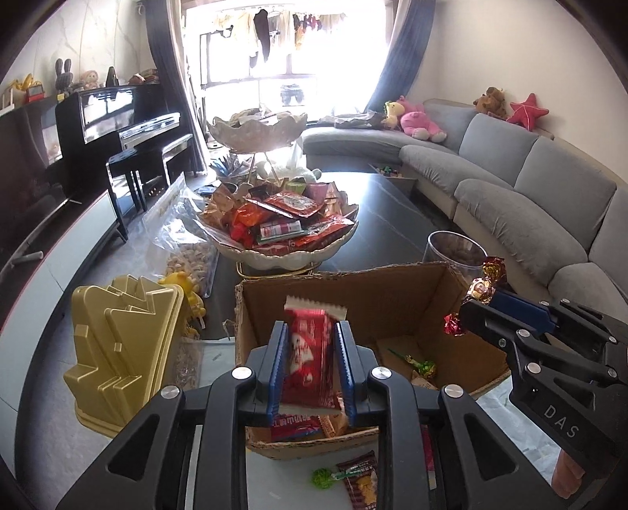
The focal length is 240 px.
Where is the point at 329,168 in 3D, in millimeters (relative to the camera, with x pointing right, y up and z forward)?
(137, 733, 1699)

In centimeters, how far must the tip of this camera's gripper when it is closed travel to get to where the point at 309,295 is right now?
10.8

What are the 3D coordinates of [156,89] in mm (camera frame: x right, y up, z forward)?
(-1526, 1754, 1523)

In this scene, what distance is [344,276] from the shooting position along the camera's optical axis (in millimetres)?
230

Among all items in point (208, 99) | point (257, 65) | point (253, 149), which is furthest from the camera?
point (208, 99)

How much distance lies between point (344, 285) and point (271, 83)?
13.546ft

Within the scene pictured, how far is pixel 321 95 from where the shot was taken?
3.20 metres

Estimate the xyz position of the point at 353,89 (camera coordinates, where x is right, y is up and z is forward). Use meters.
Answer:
(0.631, 2.653, 2.851)

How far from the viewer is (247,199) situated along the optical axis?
0.41m

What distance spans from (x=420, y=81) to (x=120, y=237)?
3207mm

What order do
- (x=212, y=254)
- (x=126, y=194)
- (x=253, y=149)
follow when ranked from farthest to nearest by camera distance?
(x=126, y=194) → (x=212, y=254) → (x=253, y=149)

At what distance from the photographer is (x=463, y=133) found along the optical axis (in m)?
1.53

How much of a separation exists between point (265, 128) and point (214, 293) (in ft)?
0.99

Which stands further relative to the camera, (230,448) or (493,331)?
(493,331)

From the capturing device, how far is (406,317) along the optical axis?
0.30 metres

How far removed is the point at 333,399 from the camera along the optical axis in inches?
4.00

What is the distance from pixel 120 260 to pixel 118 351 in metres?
1.41

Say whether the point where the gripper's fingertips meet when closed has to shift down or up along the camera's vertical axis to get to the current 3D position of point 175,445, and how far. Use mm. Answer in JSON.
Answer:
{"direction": "down", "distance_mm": 18}

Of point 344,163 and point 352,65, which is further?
point 352,65

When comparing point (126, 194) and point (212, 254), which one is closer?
point (212, 254)

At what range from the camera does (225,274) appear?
0.46 meters

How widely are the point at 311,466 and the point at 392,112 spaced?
2603mm

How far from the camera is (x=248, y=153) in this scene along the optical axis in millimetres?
387

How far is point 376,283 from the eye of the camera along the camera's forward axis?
244 mm

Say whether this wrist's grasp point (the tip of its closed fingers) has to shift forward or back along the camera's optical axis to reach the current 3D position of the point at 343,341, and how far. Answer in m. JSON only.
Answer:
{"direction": "back", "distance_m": 0.026}

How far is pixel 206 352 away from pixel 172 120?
219.1cm

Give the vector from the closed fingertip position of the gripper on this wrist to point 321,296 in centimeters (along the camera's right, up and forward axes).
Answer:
(1.0, 0.5, 11.1)
